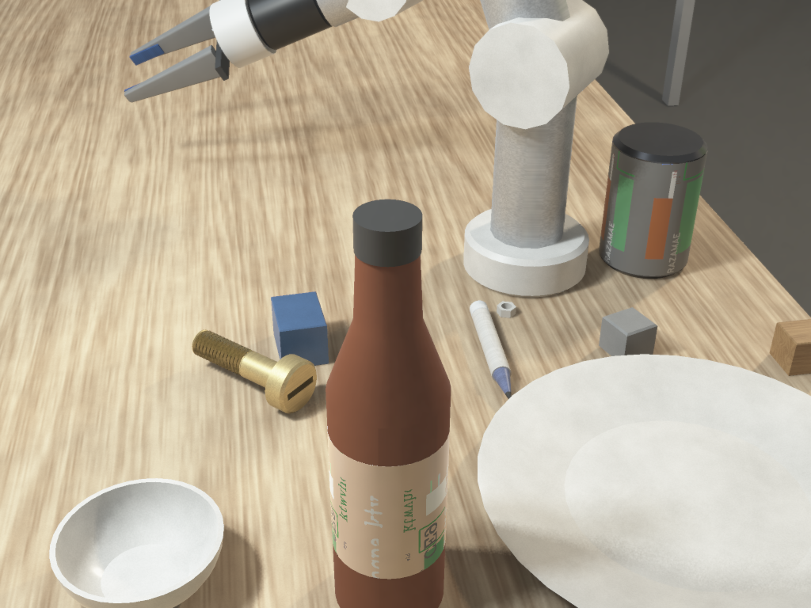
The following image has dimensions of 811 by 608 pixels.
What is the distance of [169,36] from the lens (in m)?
0.969

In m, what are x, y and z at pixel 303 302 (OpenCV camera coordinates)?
(-0.074, -0.001, 0.744)

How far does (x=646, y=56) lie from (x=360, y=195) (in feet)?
8.437

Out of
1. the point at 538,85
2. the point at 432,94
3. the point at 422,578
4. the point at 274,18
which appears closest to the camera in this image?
the point at 422,578

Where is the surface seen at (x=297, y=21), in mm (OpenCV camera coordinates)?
(-96, -250, 904)

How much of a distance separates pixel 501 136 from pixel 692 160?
0.487ft

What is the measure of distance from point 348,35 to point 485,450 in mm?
872

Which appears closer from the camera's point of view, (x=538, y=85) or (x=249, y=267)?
(x=538, y=85)

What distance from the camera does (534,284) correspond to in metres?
0.804

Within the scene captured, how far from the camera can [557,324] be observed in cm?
78.2

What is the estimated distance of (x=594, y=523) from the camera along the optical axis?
0.599m

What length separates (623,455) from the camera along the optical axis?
0.650 m

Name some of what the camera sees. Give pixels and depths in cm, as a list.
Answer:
- marker (491, 346): 73.4 cm
- bowl (138, 545): 58.2 cm

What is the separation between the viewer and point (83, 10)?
145.2 cm

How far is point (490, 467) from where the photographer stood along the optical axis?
0.618m

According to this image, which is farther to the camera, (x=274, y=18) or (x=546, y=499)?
(x=274, y=18)

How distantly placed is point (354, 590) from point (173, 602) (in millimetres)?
93

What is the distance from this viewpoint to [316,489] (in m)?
0.628
